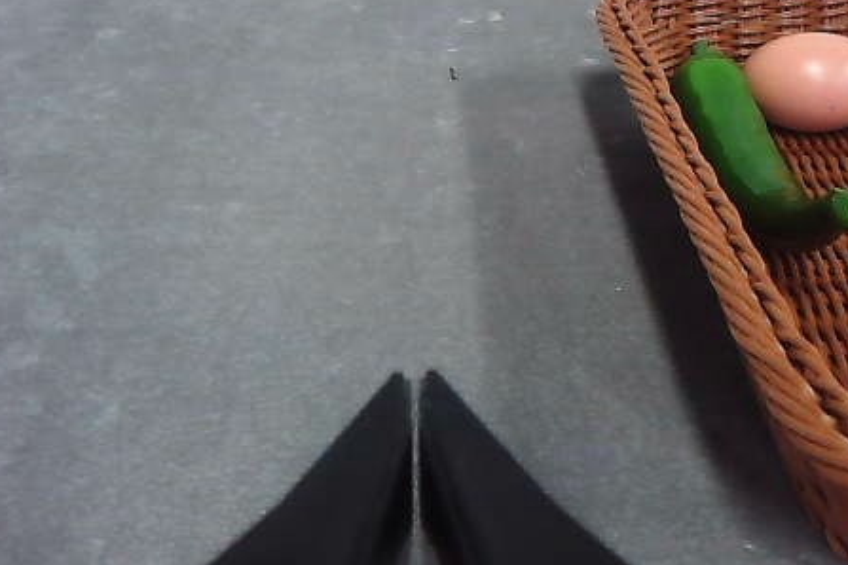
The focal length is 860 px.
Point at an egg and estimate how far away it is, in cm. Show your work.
Location: (816, 82)
Endpoints: (810, 33), (824, 130)
Apparent size = √((824 - 810)² + (130 - 33)²) = 98 px
Physical size ≈ 4.3 cm
Distance = focal length · physical size / apparent size = 860 · 4.3 / 98 = 37.7 cm
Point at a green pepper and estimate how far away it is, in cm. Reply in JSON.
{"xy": [754, 146], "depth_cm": 32.6}
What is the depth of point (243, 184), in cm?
38.1
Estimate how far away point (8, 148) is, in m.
0.41
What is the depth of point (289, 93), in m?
0.45
